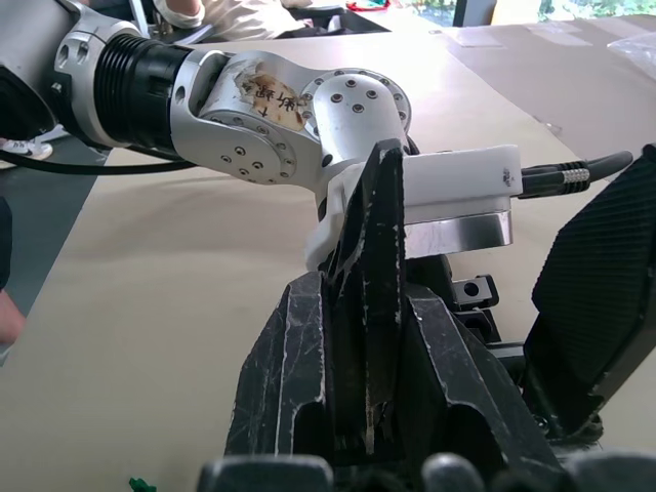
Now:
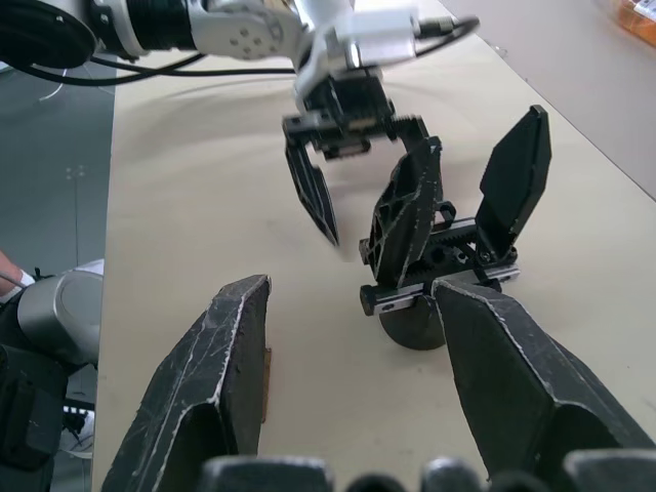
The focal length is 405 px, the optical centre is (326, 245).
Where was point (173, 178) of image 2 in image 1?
[127, 237]
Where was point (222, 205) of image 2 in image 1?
[175, 276]
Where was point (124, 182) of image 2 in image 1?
[67, 238]
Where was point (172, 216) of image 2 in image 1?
[107, 286]
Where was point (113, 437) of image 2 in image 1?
out of view
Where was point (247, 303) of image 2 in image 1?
on the gripper
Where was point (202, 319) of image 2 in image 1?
on the gripper
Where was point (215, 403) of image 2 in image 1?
on the gripper
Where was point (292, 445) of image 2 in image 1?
out of view
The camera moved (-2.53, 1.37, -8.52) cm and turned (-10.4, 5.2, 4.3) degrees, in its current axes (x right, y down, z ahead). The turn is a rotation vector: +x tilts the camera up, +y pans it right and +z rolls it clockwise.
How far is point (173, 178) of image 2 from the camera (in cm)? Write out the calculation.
In image 1: (127, 237)
Lens distortion: small
Without the rotation = (127, 237) rotated by (10.4, -5.2, -4.3) degrees = (72, 178)
Shift in x = 72 - 173 = -101 px
Pixels from centre = 72 - 326 = -254 px
Depth = (focal length * move right - pixels from centre * move ahead) / shift = (405 * (-2.53) - (-254) * (-8.52)) / (-101) = (-1024.65 - 2164.08) / (-101) = -3188.73 / (-101) = 31.6 cm
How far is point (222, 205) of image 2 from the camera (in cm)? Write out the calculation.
In image 1: (175, 276)
Lens distortion: small
Without the rotation = (175, 276) rotated by (10.4, -5.2, -4.3) degrees = (132, 215)
Shift in x = 132 - 222 = -90 px
Pixels from centre = 132 - 326 = -194 px
Depth = (focal length * move right - pixels from centre * move ahead) / shift = (405 * (-2.53) - (-194) * (-8.52)) / (-90) = (-1024.65 - 1652.88) / (-90) = -2677.53 / (-90) = 29.8 cm
